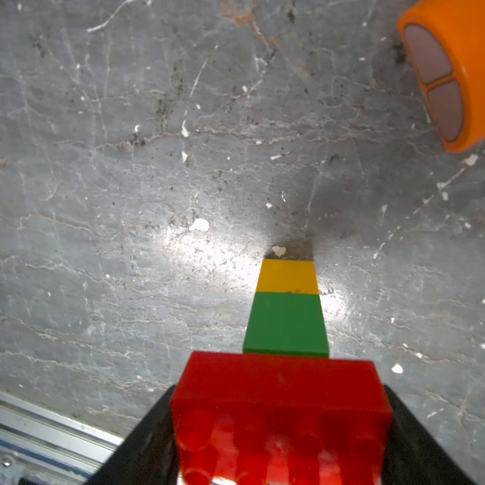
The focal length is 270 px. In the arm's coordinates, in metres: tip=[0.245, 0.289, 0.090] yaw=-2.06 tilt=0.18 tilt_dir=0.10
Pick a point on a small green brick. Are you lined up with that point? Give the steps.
Small green brick: at (286, 327)
Spot straight below the gripper: (283, 398)
Gap right in the image ≈ -0.001 m
Gap up in the image ≈ 0.013 m
Image right, in the arm's axes = (cos(yaw), sin(yaw)) = (cos(-2.06), sin(-2.06)) = (-0.470, -0.883)
Image up, in the arm's axes = (-sin(yaw), cos(yaw)) = (0.883, -0.470)
Move = gap right × image right + gap up × image up = -0.001 × (-0.470, -0.883) + 0.013 × (0.883, -0.470) = (0.012, -0.005) m
New position = tip + move = (0.245, 0.289) + (0.012, -0.005) = (0.257, 0.284) m
Length of the move = √(0.012² + (-0.005)²) = 0.013 m
Lined up (within 0.02 m)? 0.013 < 0.02, so yes
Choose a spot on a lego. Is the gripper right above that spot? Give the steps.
Lego: at (276, 418)
Spot straight below the gripper: (283, 398)
Gap right in the image ≈ -0.002 m
Gap up in the image ≈ 0.009 m, ignoring height (the point only appears below the landing spot because of the viewpoint)
Image right, in the arm's axes = (cos(yaw), sin(yaw)) = (cos(-2.06), sin(-2.06)) = (-0.470, -0.883)
Image up, in the arm's axes = (-sin(yaw), cos(yaw)) = (0.883, -0.470)
Move = gap right × image right + gap up × image up = -0.002 × (-0.470, -0.883) + 0.009 × (0.883, -0.470) = (0.009, -0.002) m
New position = tip + move = (0.245, 0.289) + (0.009, -0.002) = (0.254, 0.287) m
Length of the move = √(0.009² + (-0.002)²) = 0.009 m
Lined up (within 0.02 m)? 0.009 < 0.02, so yes
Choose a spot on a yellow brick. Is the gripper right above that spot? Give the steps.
Yellow brick: at (284, 277)
Spot straight below the gripper: (283, 398)
Gap right in the image ≈ -0.006 m
Gap up in the image ≈ 0.016 m
Image right, in the arm's axes = (cos(yaw), sin(yaw)) = (cos(-2.06), sin(-2.06)) = (-0.470, -0.883)
Image up, in the arm's axes = (-sin(yaw), cos(yaw)) = (0.883, -0.470)
Move = gap right × image right + gap up × image up = -0.006 × (-0.470, -0.883) + 0.016 × (0.883, -0.470) = (0.017, -0.002) m
New position = tip + move = (0.245, 0.289) + (0.017, -0.002) = (0.262, 0.287) m
Length of the move = √(0.017² + (-0.002)²) = 0.017 m
Lined up (within 0.02 m)? 0.017 < 0.02, so yes
